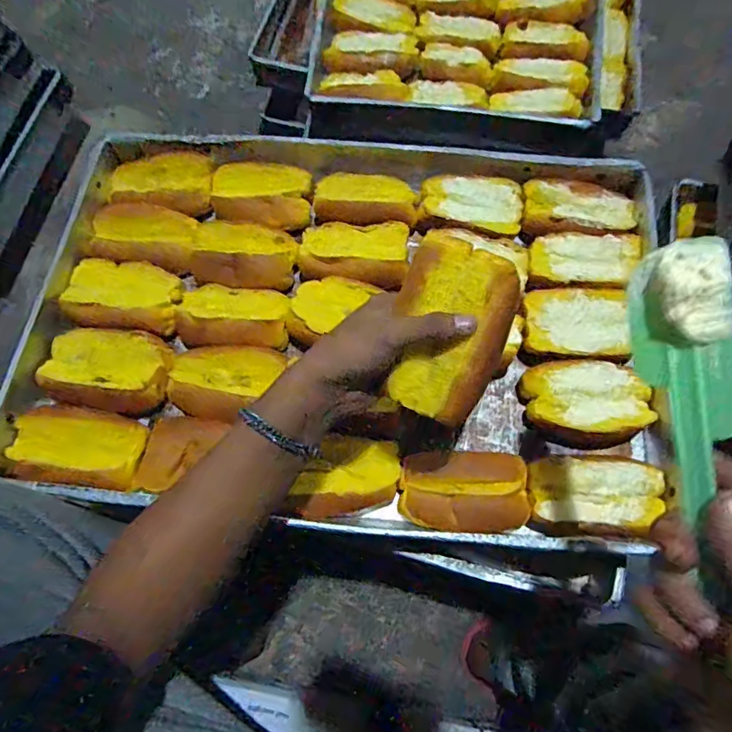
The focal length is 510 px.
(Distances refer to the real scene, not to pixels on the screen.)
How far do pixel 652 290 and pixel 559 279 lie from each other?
0.911 feet

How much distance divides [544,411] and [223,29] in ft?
3.657

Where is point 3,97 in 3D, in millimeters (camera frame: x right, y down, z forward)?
(-590, -436, 826)

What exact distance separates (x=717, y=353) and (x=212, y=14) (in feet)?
4.124

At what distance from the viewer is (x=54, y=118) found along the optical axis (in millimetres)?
925

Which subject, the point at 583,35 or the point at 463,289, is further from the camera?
the point at 583,35

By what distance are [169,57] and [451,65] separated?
67.6 cm

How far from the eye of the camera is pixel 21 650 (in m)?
0.292

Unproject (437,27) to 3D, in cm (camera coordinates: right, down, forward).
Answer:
(10.9, -52.1, 77.9)

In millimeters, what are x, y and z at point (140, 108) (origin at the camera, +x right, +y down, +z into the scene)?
(-470, -537, 1056)

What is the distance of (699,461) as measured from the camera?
23.7cm

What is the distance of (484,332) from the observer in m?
0.327

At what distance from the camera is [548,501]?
1.450 feet

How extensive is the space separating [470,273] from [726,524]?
188mm

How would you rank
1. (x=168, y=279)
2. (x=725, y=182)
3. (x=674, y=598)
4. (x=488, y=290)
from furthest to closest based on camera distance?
(x=725, y=182)
(x=168, y=279)
(x=488, y=290)
(x=674, y=598)

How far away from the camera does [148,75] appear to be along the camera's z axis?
1.058 metres

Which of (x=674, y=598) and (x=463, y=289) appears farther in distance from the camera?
(x=463, y=289)

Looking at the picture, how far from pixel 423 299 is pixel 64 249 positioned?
41.8cm

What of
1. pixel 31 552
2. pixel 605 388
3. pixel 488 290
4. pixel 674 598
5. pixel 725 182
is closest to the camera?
pixel 674 598

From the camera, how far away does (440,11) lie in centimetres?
79.1

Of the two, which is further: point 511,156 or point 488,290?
point 511,156

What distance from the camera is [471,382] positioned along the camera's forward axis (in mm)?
337

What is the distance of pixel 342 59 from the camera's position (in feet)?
2.463
